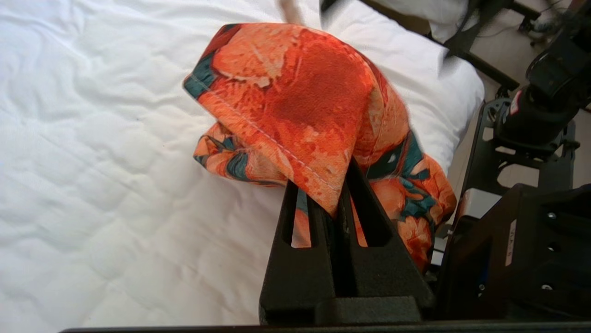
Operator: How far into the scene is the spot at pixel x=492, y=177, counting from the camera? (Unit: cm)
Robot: 49.7 centimetres
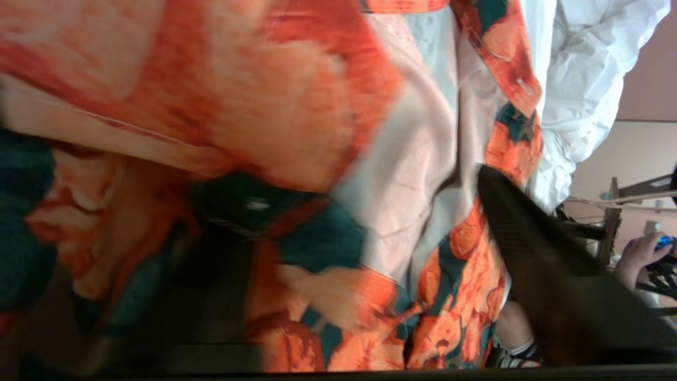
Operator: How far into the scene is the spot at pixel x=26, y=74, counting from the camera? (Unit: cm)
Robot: 6.9 centimetres
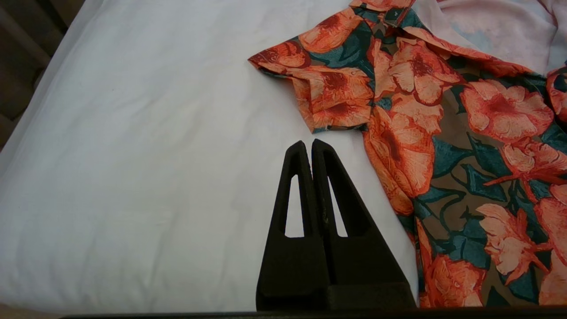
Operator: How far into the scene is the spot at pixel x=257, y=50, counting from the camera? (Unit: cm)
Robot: 38.1 centimetres
